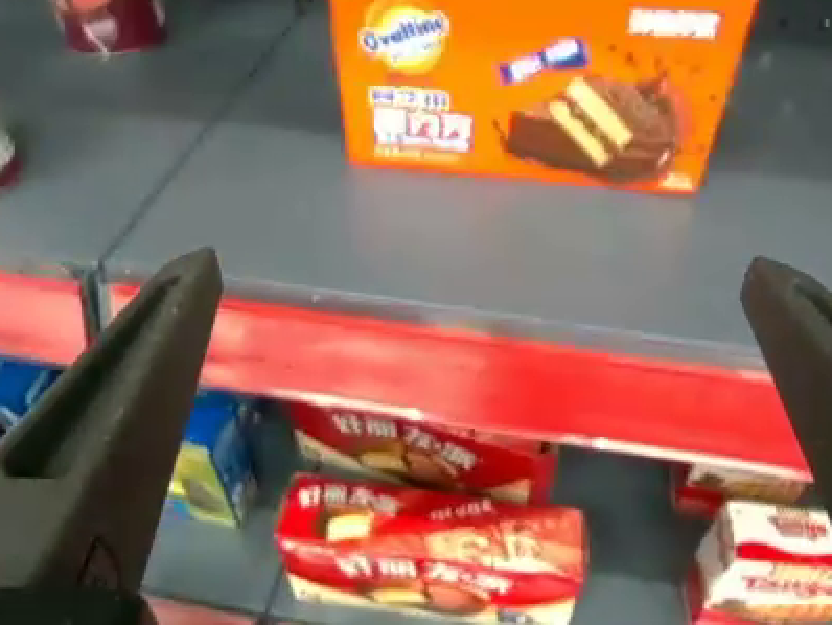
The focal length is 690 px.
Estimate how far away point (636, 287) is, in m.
0.29
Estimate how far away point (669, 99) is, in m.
0.31
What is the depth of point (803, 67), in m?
0.44
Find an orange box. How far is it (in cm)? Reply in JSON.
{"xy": [536, 57], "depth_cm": 30.3}
